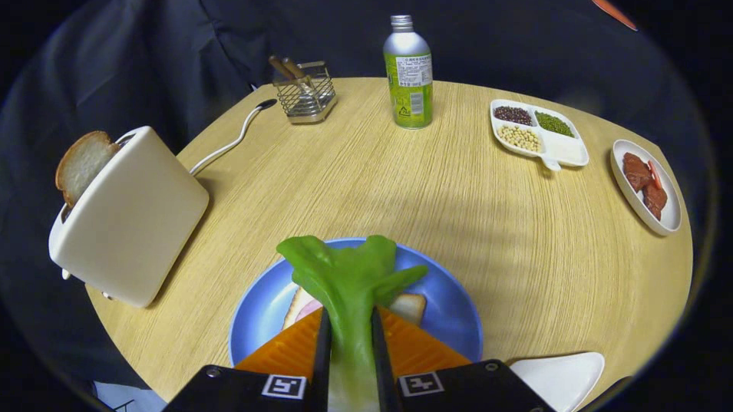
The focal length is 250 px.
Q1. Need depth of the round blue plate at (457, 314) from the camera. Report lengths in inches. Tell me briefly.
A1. It's roughly 6.6 inches from the lens.

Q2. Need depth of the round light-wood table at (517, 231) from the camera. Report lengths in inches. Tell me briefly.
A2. It's roughly 9.0 inches from the lens.

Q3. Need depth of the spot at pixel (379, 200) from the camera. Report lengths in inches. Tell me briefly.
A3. It's roughly 11.3 inches from the lens.

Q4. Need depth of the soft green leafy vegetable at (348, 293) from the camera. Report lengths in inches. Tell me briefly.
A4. It's roughly 5.7 inches from the lens.

